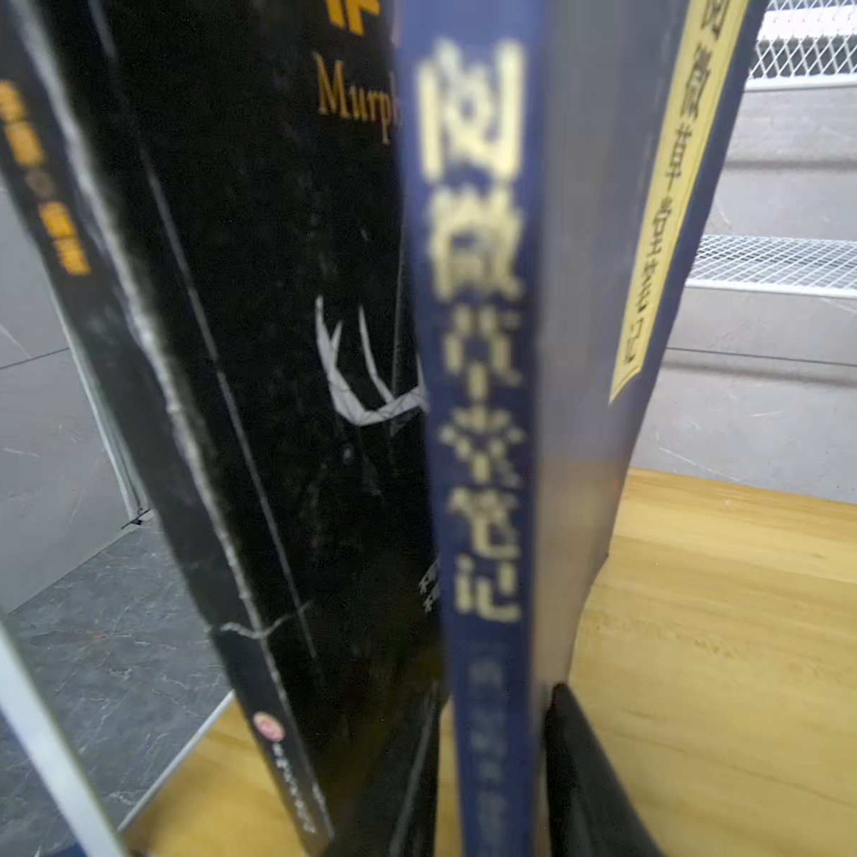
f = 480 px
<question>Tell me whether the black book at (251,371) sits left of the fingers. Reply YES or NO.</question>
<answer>YES</answer>
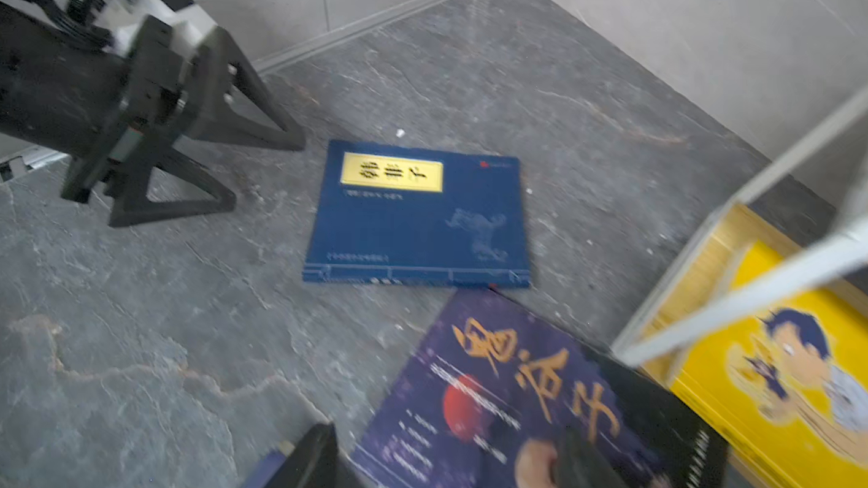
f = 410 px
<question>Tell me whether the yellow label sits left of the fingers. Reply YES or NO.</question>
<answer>YES</answer>
